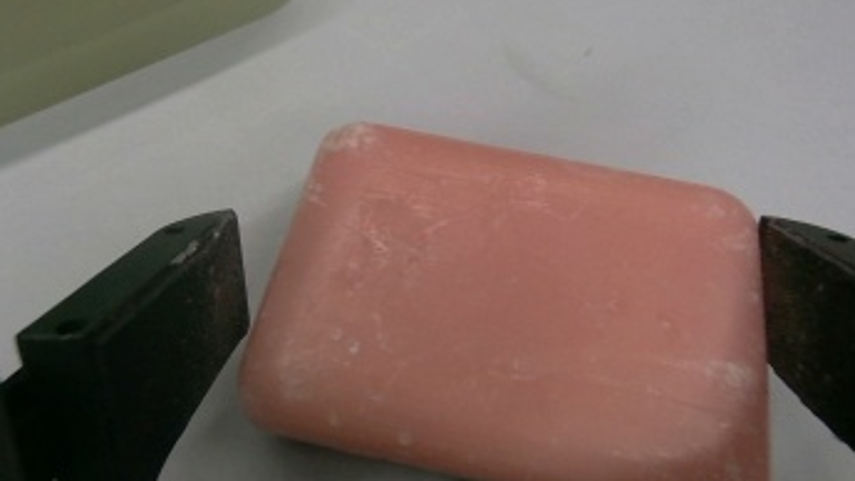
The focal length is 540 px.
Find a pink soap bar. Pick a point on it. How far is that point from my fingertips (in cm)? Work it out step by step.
Where the fingertips would meet: pixel (484, 239), depth ≈ 11.4 cm
Pink soap bar: pixel (506, 338), depth ≈ 8.0 cm
Forward = object depth - fingertip depth = 8.0 - 11.4 = -3.4 cm
Right of the fingertips ≈ 0.0 cm
Down from the fingertips ≈ 1.2 cm
Total distance = sqrt(forward^2 + right^2 + down^2) = sqrt((-3.4)^2 + 0.0^2 + 1.2^2) = 3.6 cm
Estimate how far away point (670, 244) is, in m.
0.087
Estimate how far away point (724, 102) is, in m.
0.131
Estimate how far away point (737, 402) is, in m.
0.077
